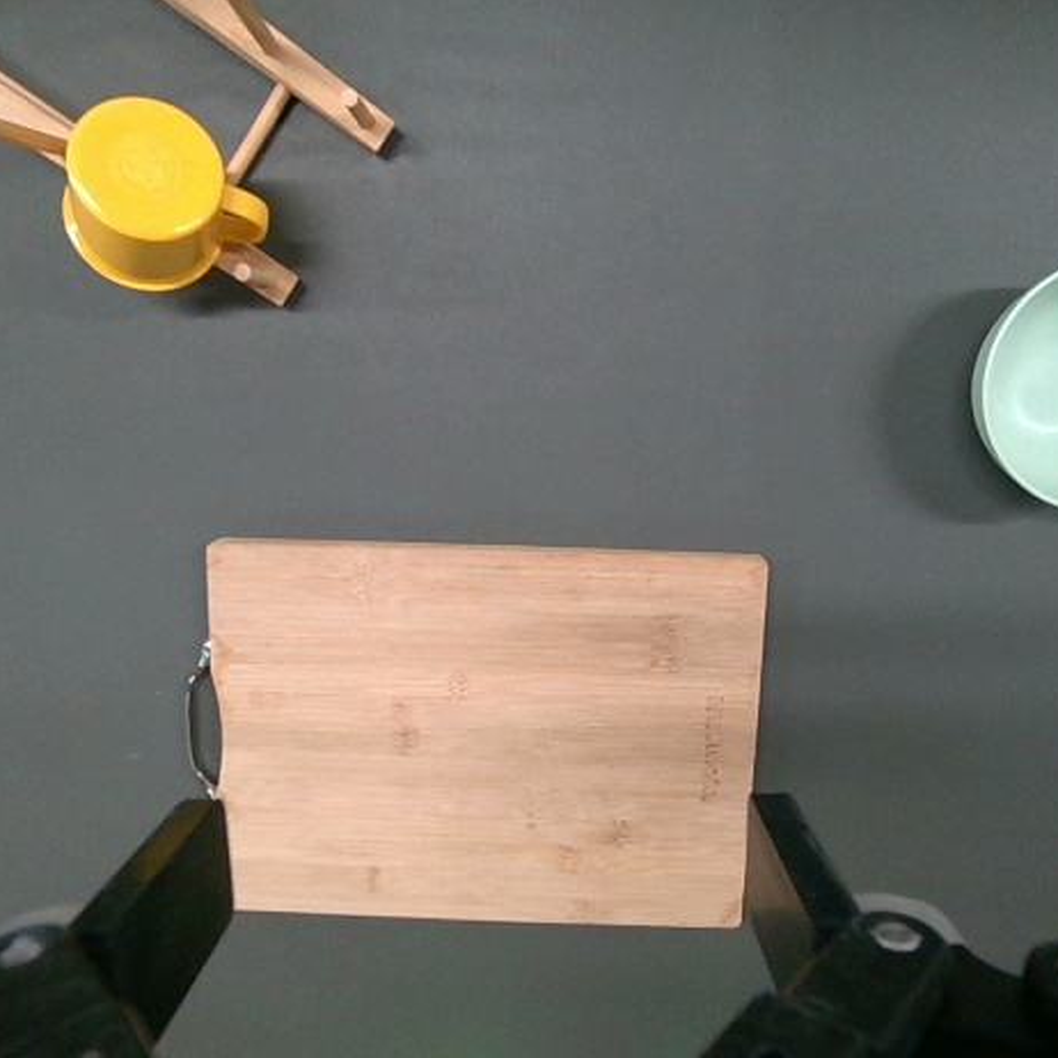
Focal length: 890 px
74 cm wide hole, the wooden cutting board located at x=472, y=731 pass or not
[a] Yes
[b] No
[a]
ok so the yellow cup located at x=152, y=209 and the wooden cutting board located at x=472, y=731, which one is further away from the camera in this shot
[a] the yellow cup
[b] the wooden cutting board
[b]
